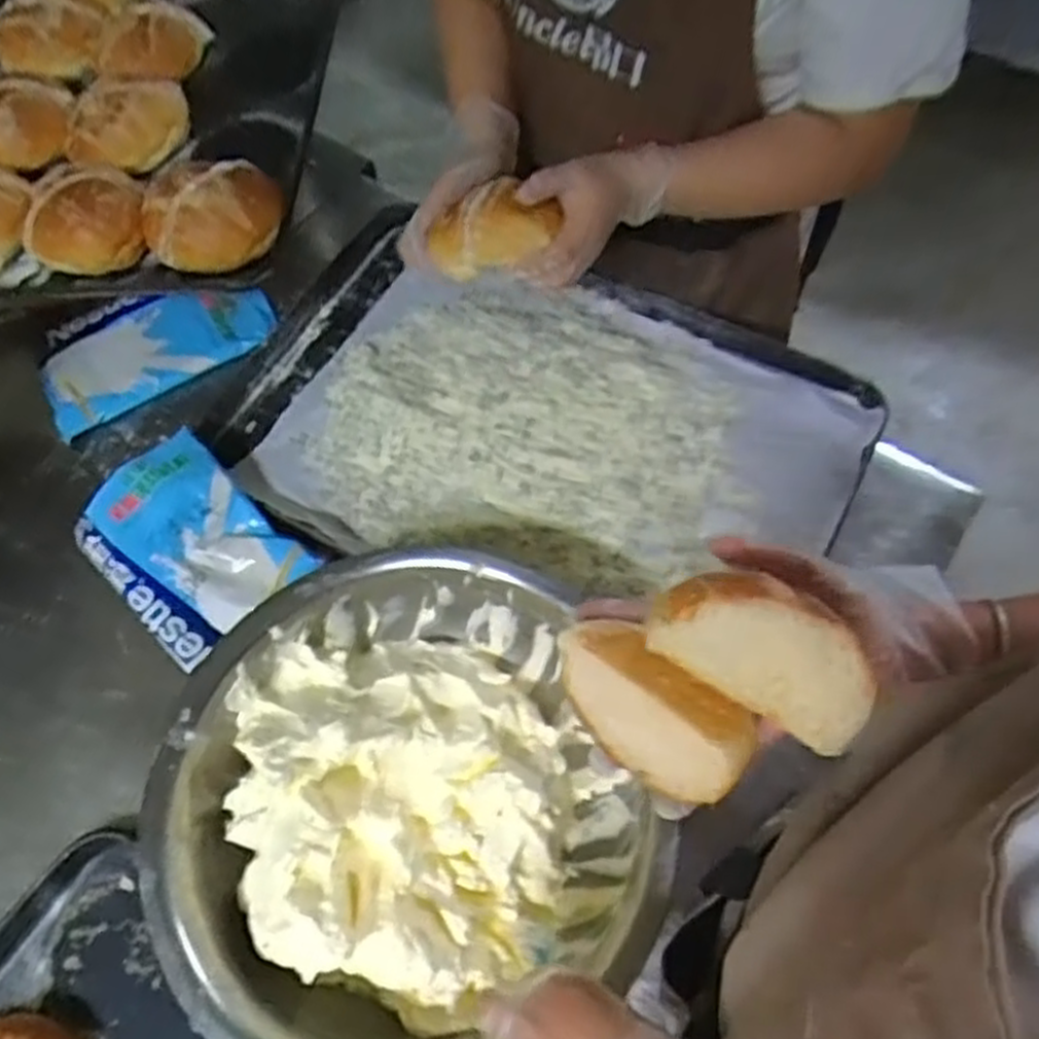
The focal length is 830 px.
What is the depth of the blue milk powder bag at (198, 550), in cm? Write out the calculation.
Edge pixels: (124, 462), (251, 611)
Real size ~ 17.9 cm
Size in the image = sqrt((251 - 124)**2 + (611 - 462)**2) = 196 px
Distance from the camera = focal length * real size / size in the image = 830 * 17.9 / 196 = 75.8 cm
